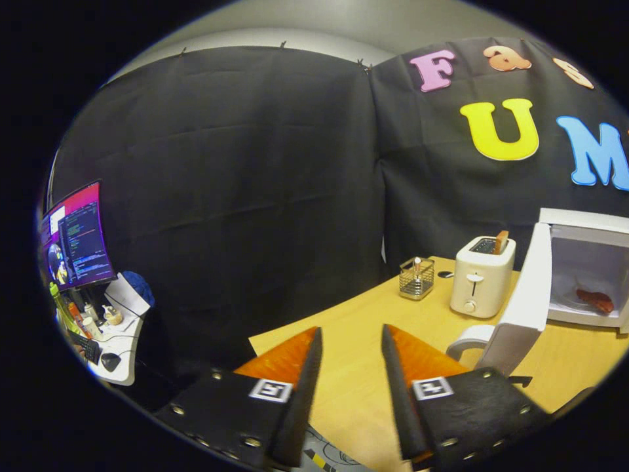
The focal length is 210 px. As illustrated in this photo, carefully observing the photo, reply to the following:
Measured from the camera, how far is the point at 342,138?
84.3 cm

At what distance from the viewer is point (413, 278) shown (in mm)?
502

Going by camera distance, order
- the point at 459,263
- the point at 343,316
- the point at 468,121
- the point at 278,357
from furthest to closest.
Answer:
1. the point at 468,121
2. the point at 343,316
3. the point at 459,263
4. the point at 278,357

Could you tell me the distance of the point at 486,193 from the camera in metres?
0.584

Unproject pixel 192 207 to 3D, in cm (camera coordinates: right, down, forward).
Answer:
(-41.8, -11.2, 63.8)

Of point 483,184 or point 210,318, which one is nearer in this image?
point 483,184

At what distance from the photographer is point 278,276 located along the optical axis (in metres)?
0.802

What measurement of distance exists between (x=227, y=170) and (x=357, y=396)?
0.777 meters

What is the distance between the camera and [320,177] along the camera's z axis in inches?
32.68

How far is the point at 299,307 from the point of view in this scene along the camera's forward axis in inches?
33.60

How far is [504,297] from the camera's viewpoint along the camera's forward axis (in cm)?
31.3

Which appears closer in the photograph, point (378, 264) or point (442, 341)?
point (442, 341)

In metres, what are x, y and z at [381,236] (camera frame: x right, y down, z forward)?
(0.323, 0.000, 1.004)

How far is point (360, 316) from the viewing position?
18.74 inches

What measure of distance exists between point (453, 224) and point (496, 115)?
0.566 metres

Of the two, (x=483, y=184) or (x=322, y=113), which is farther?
(x=322, y=113)

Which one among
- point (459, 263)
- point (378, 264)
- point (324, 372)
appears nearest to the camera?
point (324, 372)

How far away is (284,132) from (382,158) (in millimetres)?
514

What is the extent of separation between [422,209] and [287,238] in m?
0.588

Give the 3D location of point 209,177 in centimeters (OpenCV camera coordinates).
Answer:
(-36.4, -22.8, 65.0)

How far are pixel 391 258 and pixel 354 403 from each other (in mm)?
923

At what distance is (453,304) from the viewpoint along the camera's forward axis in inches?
15.09

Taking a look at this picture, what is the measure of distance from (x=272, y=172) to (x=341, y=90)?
0.598 meters
